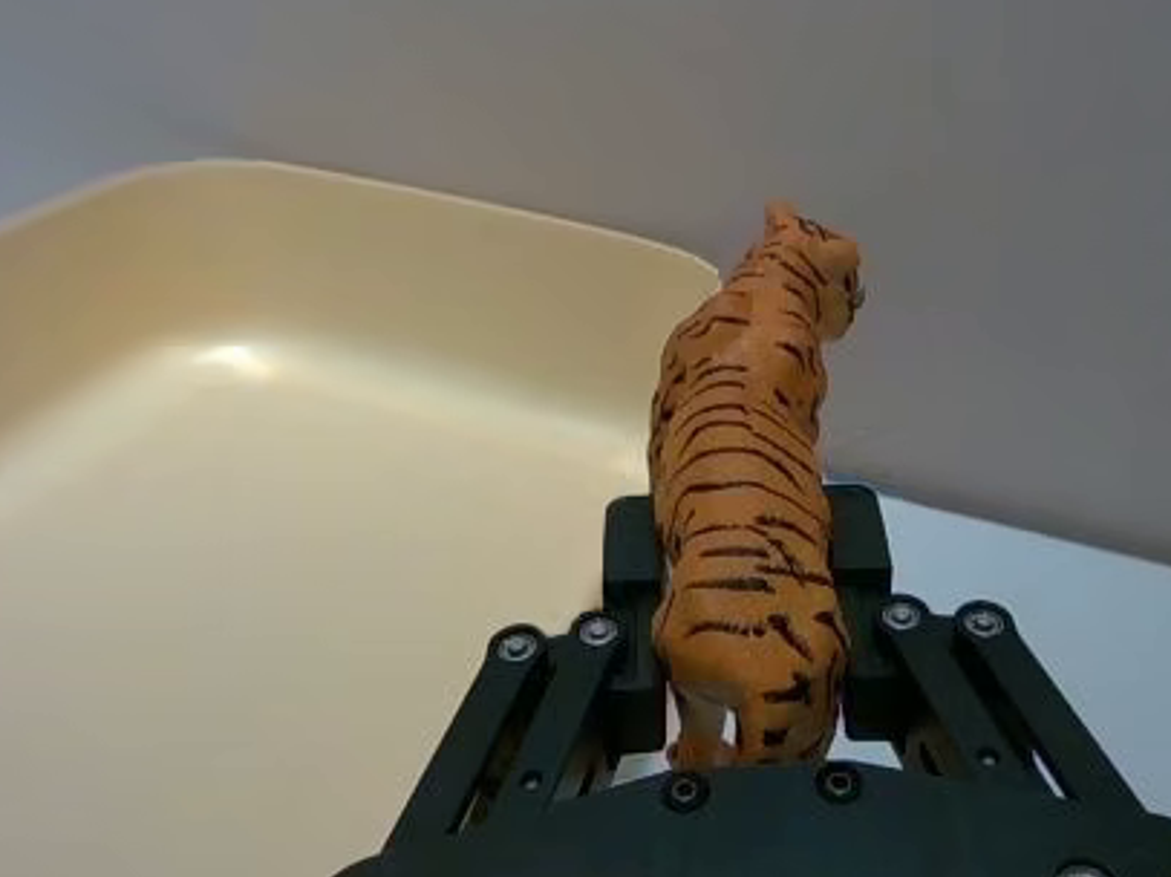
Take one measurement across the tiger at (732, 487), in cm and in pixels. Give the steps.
True size ≈ 2.4 cm
Edges: (650, 484), (823, 491)
Size in the image = √((823 - 650)² + (491 - 484)²) = 173 px
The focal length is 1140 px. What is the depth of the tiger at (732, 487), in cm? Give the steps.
Distance from the camera = focal length × true size / size in the image = 1140 × 2.4 / 173 = 15.8 cm
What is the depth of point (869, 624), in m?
0.151
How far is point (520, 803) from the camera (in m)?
0.122
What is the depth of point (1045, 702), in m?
0.137
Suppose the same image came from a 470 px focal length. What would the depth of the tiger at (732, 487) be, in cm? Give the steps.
Distance from the camera = focal length × true size / size in the image = 470 × 2.4 / 173 = 6.5 cm
